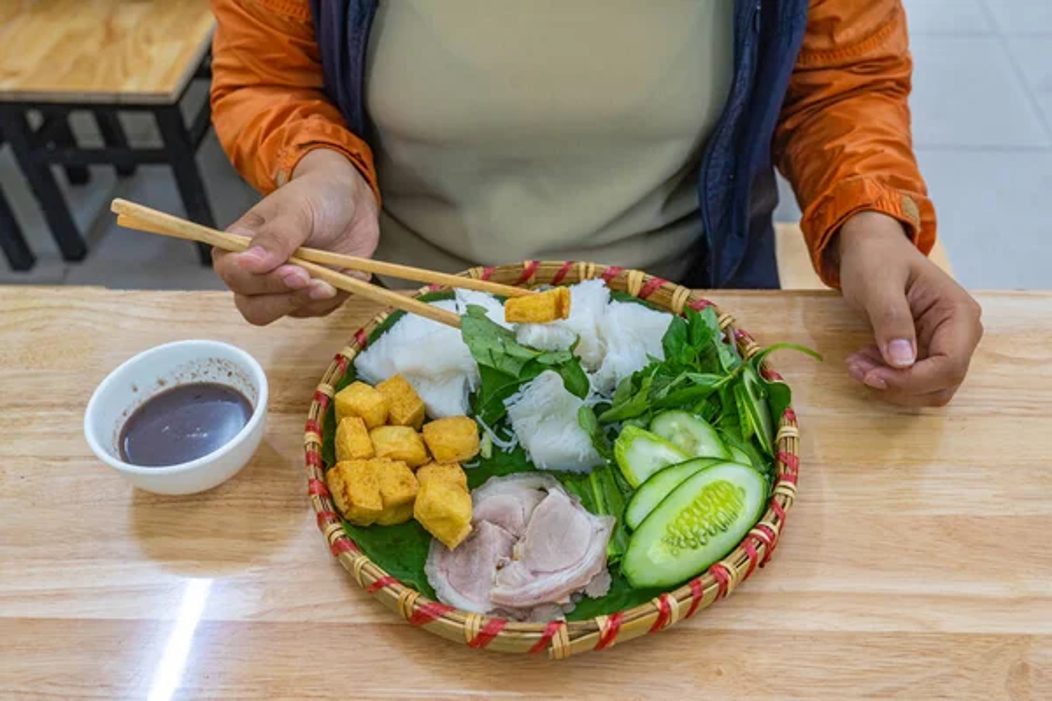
<question>The sliced boiled pork is how far from the camera? In metres, please.</question>
<answer>The sliced boiled pork appears at a camera distance of 0.679 m.</answer>
<question>I want to know how far the woven bamboo tray is from the camera. In metres, please.</question>
<answer>In camera coordinates, the woven bamboo tray has a depth of 0.626 m.</answer>
<question>Compared with the cucumber slice at pixel (695,526), is point (309,358) farther from the camera?</question>
<answer>Yep</answer>
